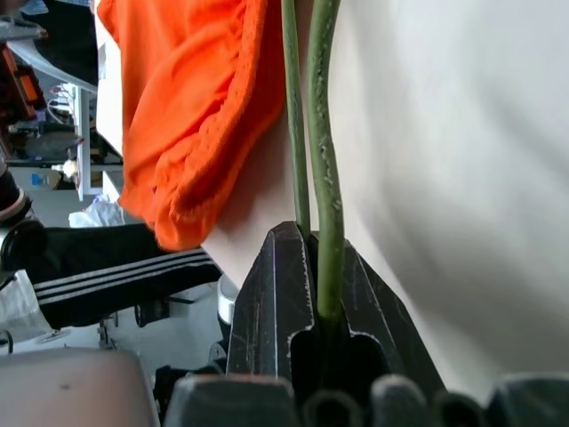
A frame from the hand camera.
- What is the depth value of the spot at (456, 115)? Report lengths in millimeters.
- 94 millimeters
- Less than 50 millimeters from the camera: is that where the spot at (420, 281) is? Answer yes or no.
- No
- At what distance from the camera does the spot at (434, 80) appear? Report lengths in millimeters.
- 98 millimeters
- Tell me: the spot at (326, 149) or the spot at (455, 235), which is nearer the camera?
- The spot at (326, 149)
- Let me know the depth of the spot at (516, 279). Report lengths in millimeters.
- 86 millimeters
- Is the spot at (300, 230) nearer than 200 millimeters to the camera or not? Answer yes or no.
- Yes
